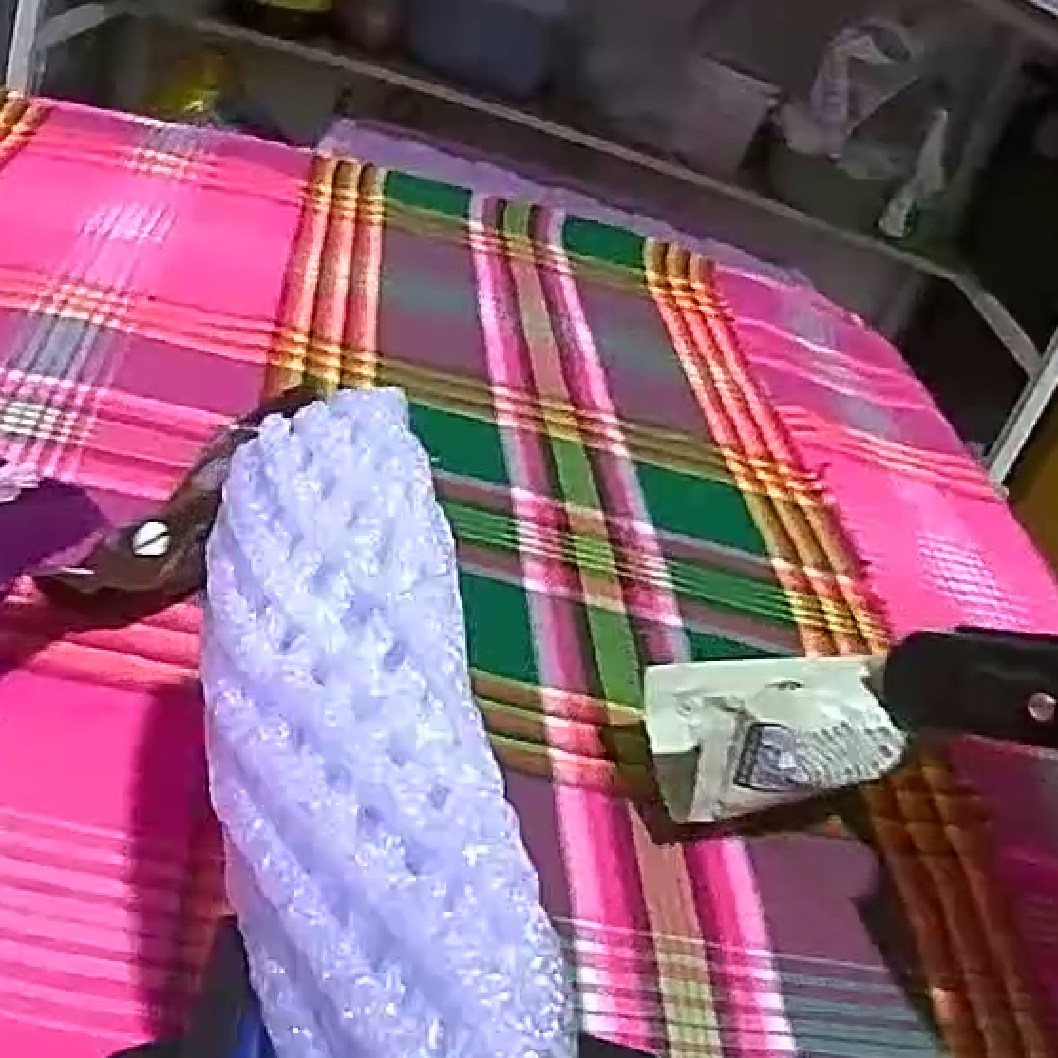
With x increasing to the right across the image, is the x-coordinate of the crumpled printed packet at (755,743) greater than that of the brown wrapper at (147,553)?
Answer:
yes
To touch the crumpled printed packet at (755,743) and then the brown wrapper at (147,553), should the gripper travel to the right or left?
Answer:
left
